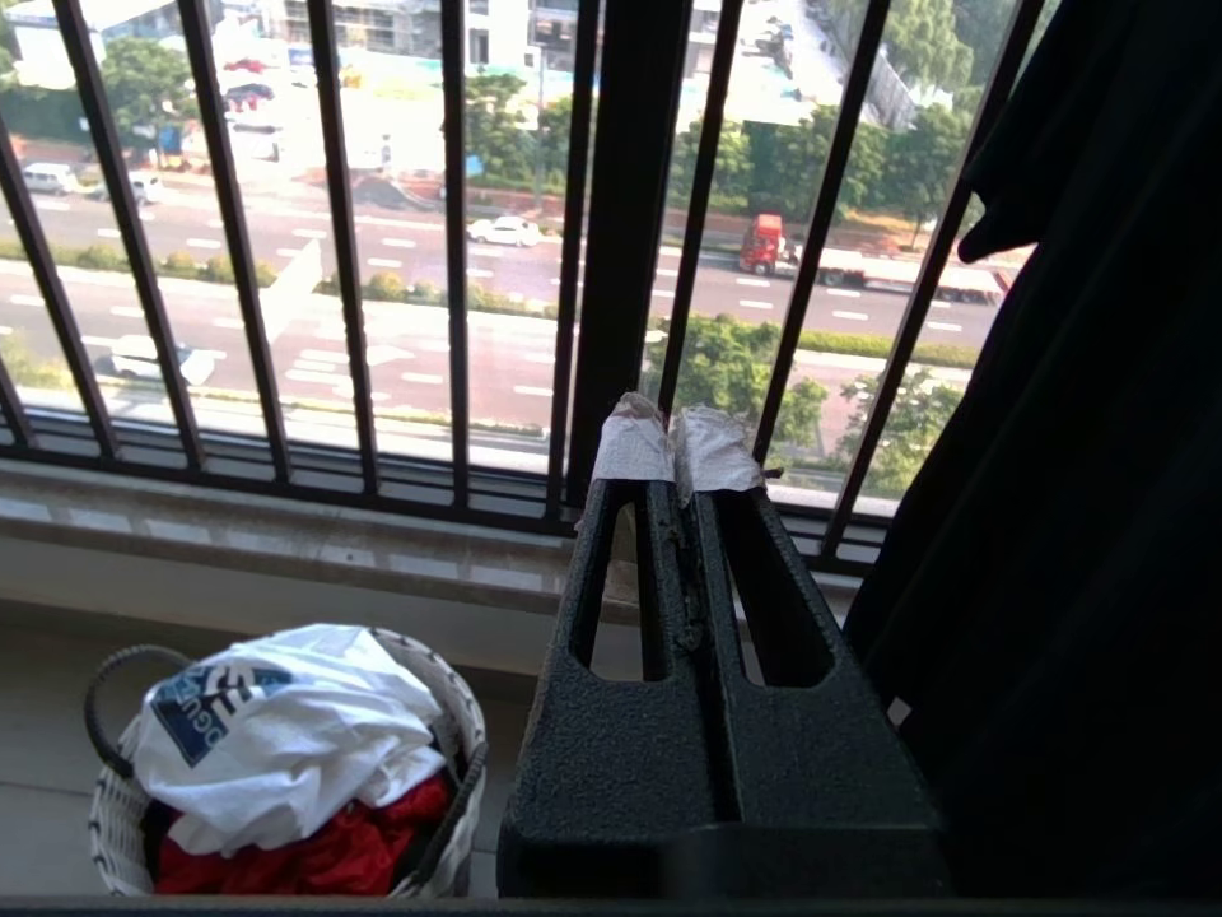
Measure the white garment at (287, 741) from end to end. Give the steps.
Physical span ≈ 19.9 cm
Edges: (247, 641), (321, 826)
Span in pixels = √((321 − 247)² + (826 − 641)²) = 199 px
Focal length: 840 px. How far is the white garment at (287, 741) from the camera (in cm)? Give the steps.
Distance from the camera = focal length × physical span ÷ span in pixels = 840 × 19.9 ÷ 199 = 84.0 cm
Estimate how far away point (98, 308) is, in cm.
105.7
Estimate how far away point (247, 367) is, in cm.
109.6
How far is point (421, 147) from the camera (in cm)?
86.9
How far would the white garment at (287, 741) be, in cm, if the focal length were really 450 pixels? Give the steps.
Distance from the camera = focal length × physical span ÷ span in pixels = 450 × 19.9 ÷ 199 = 45.0 cm
